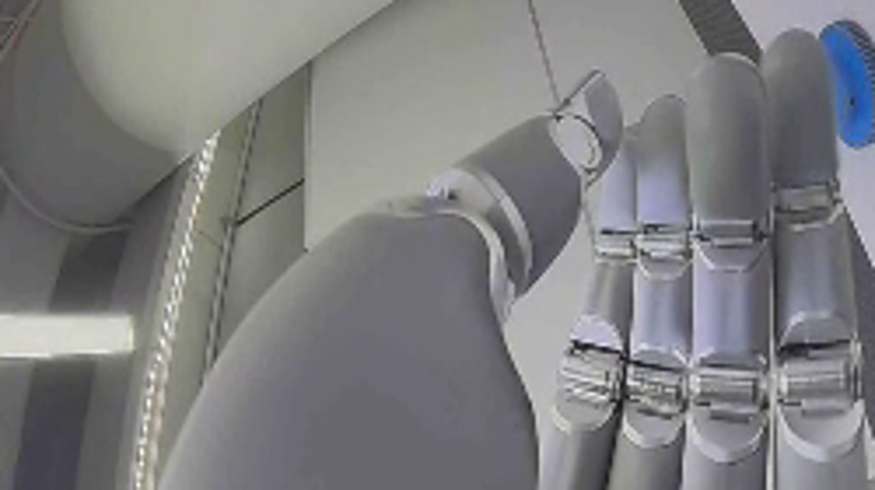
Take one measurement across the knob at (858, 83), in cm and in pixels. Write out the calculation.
Real size ≈ 5.4 cm
Edges: (847, 23), (870, 144)
Size in the image = sqrt((870 - 847)^2 + (144 - 23)^2) = 123 px
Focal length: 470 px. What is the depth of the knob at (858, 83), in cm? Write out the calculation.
Distance from the camera = focal length * real size / size in the image = 470 * 5.4 / 123 = 20.6 cm
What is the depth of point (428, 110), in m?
1.406
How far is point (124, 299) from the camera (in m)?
1.536
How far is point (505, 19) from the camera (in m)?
1.433
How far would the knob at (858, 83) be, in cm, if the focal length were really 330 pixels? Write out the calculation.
Distance from the camera = focal length * real size / size in the image = 330 * 5.4 / 123 = 14.5 cm
